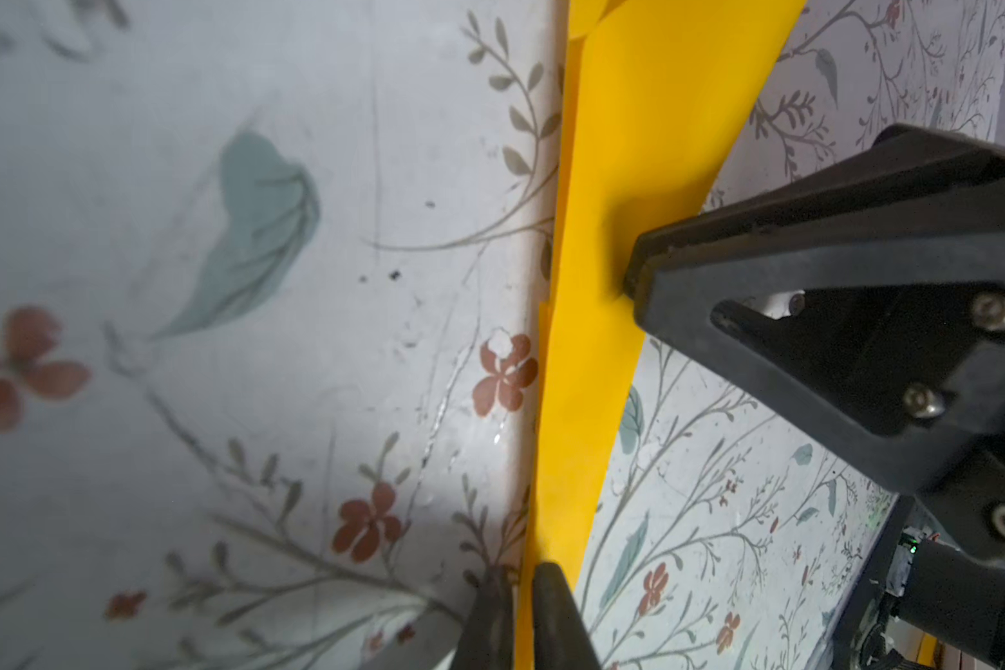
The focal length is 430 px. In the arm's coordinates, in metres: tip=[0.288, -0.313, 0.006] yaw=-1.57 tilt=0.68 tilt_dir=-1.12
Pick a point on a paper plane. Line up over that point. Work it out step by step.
Paper plane: pixel (620, 181)
Spot straight below the gripper: (506, 575)
Offset right in the picture ≈ 0.028 m
Offset up in the picture ≈ 0.083 m
Picture right, in the arm's axes = (cos(yaw), sin(yaw)) = (cos(-1.57), sin(-1.57)) = (0.001, -1.000)
Picture up, in the arm's axes = (-sin(yaw), cos(yaw)) = (1.000, 0.001)
Move = offset right × picture right + offset up × picture up = 0.028 × (0.001, -1.000) + 0.083 × (1.000, 0.001) = (0.083, -0.028) m
Target = tip + move = (0.288, -0.313) + (0.083, -0.028) = (0.371, -0.341) m
Length of the move = √(0.083² + (-0.028)²) = 0.088 m
Lined up before the move (within 0.02 m)? 0.088 ≥ 0.02, so no
